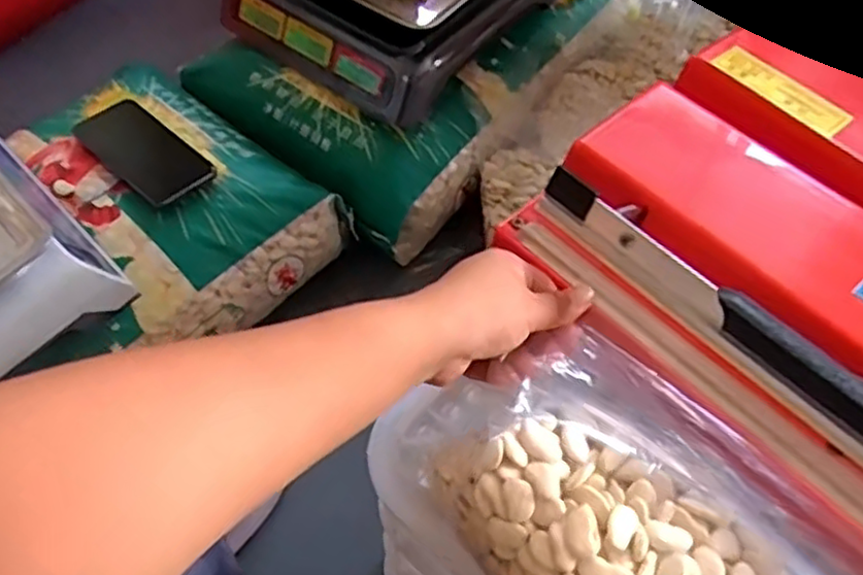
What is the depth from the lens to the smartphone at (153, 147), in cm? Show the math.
Opposite edges: (93, 115), (188, 193)
Physical size across the line of sight ≈ 13.3 cm
Size in pixels = √((188 − 93)² + (193 − 115)²) = 123 px
Focal length ≈ 700 px
Distance = focal length × physical size / size in pixels = 700 × 13.3 / 123 = 75.7 cm
